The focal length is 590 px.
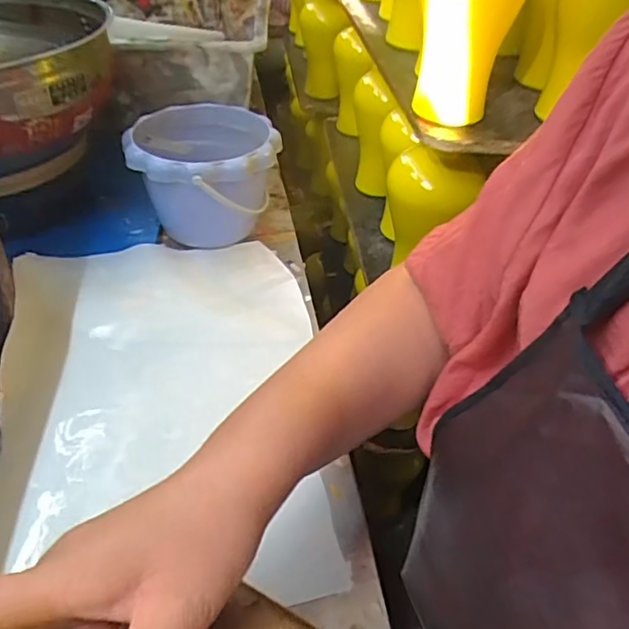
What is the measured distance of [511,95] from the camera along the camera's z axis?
607mm

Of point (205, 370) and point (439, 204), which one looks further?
point (439, 204)

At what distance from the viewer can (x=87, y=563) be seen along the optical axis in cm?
23.3

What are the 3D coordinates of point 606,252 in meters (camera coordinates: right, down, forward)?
(0.116, -0.025, 0.236)

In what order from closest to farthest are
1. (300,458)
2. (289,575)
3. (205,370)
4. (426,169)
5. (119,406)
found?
1. (300,458)
2. (289,575)
3. (119,406)
4. (205,370)
5. (426,169)

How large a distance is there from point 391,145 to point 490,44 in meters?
0.244

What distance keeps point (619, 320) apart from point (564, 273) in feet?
0.122

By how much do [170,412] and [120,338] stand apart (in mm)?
104

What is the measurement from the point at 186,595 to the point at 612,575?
0.154 meters

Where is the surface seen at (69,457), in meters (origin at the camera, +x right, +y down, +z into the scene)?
(-0.175, 0.103, 0.425)

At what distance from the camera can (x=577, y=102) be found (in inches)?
9.85

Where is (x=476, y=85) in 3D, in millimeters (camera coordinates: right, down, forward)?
(146, -206, 533)

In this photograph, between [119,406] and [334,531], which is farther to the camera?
[119,406]

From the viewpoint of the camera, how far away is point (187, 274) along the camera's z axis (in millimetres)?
622

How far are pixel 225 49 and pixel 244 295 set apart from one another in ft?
1.230

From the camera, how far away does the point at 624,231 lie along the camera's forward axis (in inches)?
9.05

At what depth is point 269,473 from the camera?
271 mm

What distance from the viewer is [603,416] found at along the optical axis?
0.678ft

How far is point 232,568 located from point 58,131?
47.4cm

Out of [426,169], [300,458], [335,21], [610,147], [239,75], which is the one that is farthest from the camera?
[335,21]

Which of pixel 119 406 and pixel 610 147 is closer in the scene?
pixel 610 147

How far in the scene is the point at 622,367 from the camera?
22.2 cm

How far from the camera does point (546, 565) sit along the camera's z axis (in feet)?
0.729
